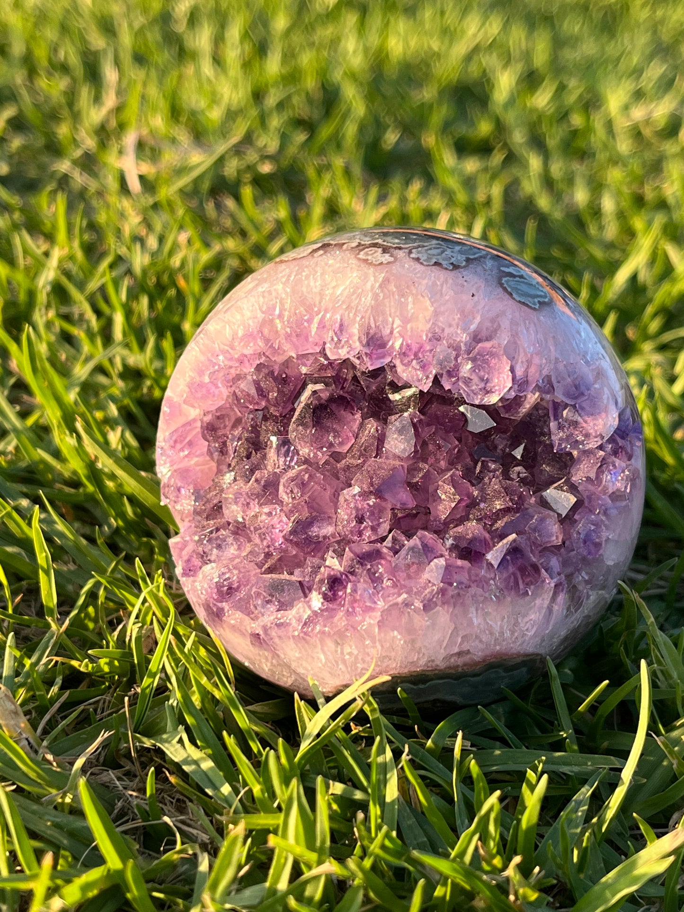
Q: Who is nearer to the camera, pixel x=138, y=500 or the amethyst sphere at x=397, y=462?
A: amethyst sphere at x=397, y=462
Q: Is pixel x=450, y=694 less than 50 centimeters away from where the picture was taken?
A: yep
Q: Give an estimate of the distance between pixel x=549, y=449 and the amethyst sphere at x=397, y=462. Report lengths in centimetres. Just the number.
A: 2.9
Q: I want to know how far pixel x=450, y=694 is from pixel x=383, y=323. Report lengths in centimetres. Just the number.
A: 7.2
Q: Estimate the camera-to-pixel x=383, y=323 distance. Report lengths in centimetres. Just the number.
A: 22.8
